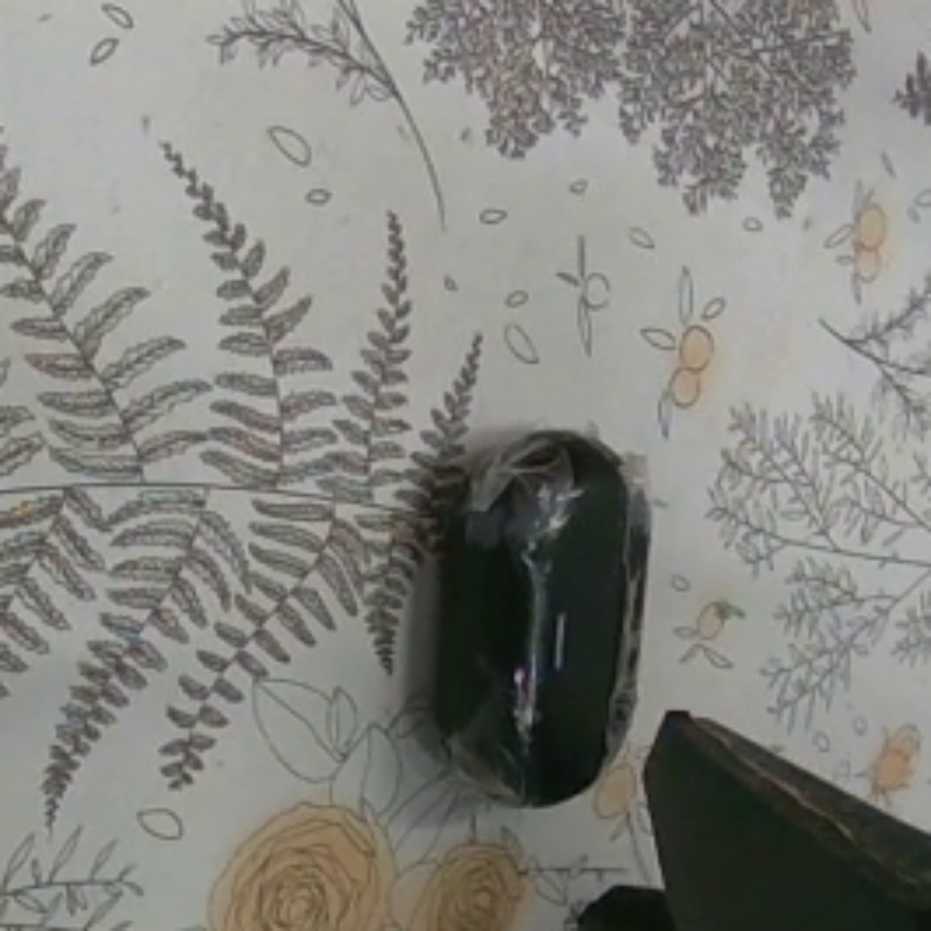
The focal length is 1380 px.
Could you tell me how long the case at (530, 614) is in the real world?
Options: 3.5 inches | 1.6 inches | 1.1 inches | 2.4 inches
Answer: 2.4 inches
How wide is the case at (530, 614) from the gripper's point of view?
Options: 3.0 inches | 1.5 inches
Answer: 1.5 inches
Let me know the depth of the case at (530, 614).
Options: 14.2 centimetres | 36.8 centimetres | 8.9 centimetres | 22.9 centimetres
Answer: 22.9 centimetres
